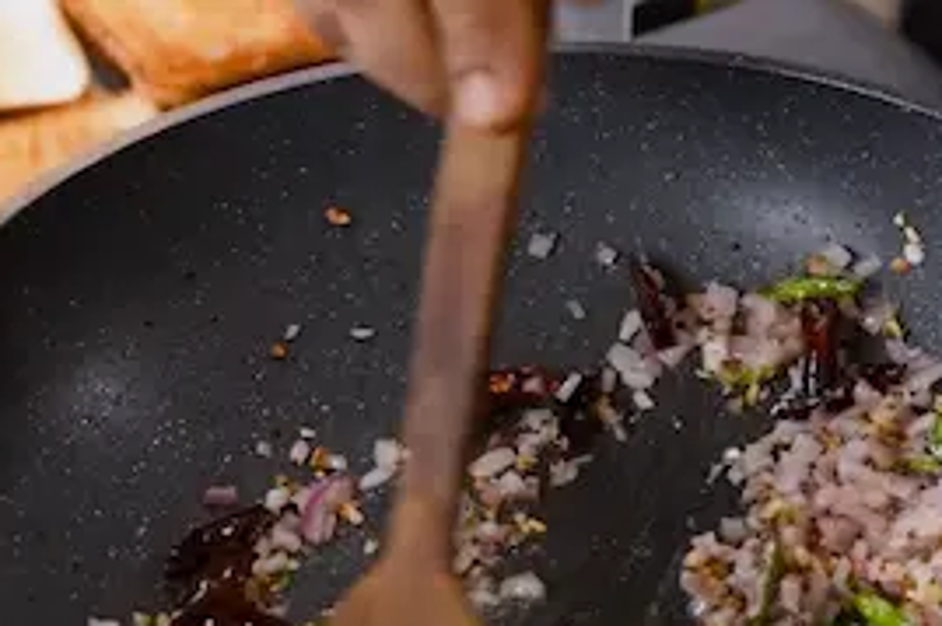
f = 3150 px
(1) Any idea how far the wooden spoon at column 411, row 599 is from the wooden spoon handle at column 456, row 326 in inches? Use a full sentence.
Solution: The wooden spoon at column 411, row 599 and the wooden spoon handle at column 456, row 326 sit about 2.4 inches from each other.
